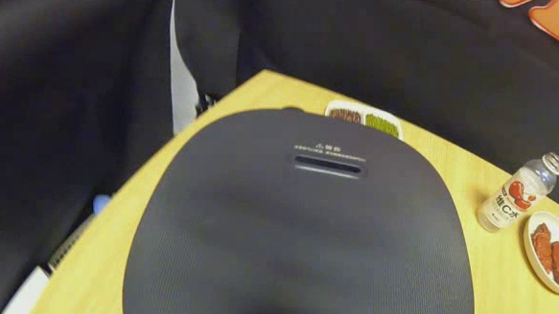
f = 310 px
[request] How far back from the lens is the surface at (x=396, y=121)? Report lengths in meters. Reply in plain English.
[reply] The surface at (x=396, y=121) appears at a camera distance of 0.642 meters.
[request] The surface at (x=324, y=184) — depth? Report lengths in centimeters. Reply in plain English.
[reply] From the lens, the surface at (x=324, y=184) is about 19.2 centimeters away.
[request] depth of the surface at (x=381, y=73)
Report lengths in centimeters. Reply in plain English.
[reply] In this image, the depth of the surface at (x=381, y=73) is roughly 65.4 centimeters.
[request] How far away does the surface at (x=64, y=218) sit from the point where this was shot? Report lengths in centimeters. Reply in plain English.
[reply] The camera sees the surface at (x=64, y=218) at a depth of 77.4 centimeters.
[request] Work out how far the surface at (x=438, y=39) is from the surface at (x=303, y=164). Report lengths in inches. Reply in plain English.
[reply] The Euclidean distance from the surface at (x=438, y=39) to the surface at (x=303, y=164) measures 20.4 inches.
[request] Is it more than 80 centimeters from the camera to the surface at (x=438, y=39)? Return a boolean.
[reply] False
